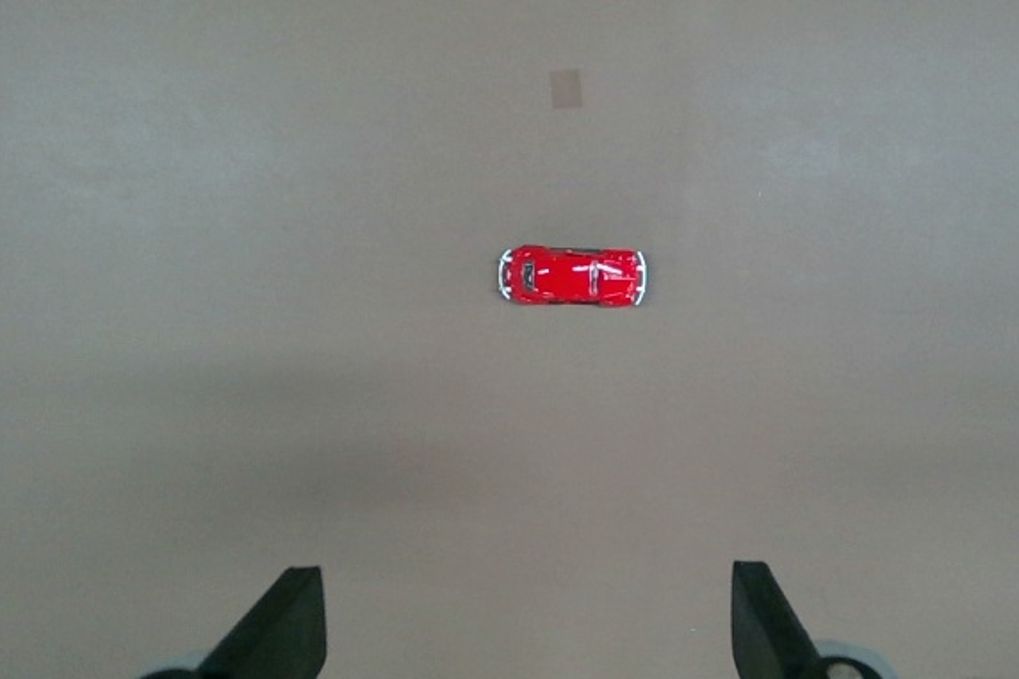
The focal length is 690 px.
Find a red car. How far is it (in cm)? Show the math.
Location: (537, 273)
Edge pixels: (499, 273), (645, 277)
Size in pixels = √((645 - 499)² + (277 - 273)²) = 146 px
Real size ≈ 11.7 cm
Distance from the camera = focal length · real size / size in pixels = 690 · 11.7 / 146 = 55.3 cm
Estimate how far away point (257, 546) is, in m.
0.590
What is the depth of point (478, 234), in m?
0.562
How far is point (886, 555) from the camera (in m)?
0.600
